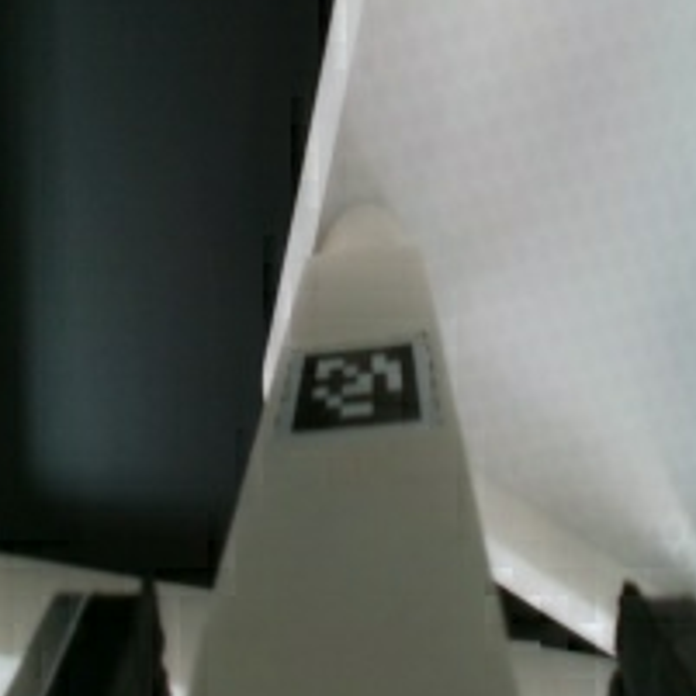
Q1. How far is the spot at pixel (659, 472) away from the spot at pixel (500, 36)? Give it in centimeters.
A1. About 10.0 cm.

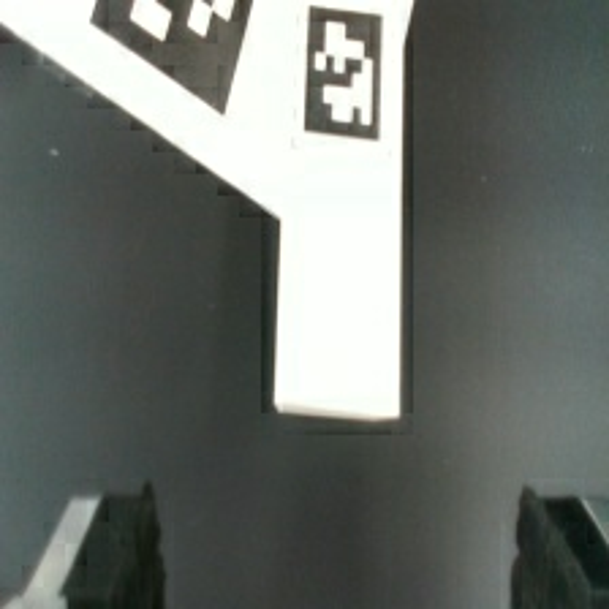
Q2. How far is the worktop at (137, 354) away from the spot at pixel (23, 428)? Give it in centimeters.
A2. About 3.5 cm.

